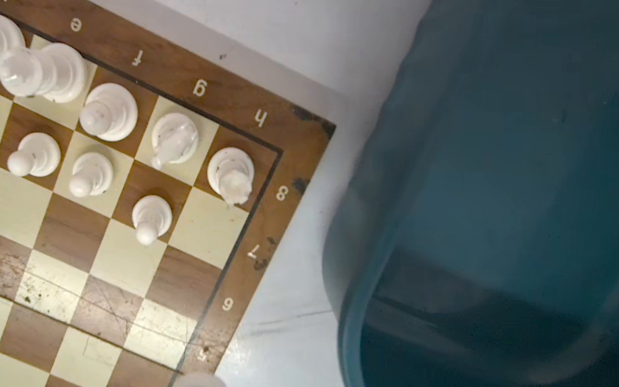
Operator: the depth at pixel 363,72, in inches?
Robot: 7.2
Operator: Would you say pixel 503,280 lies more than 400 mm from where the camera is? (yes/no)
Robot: no
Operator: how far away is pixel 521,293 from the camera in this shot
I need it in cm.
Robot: 22.2
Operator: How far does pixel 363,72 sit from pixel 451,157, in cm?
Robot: 5.0
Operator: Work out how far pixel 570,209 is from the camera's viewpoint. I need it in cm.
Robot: 21.7
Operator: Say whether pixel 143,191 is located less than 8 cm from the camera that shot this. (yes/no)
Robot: no
